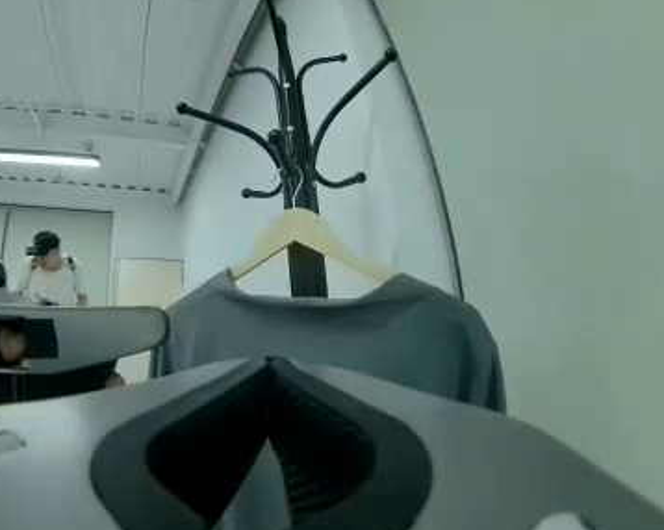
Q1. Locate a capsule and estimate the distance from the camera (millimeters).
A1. There isn't a capsule in this view.

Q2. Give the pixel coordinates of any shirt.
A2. [340, 336]

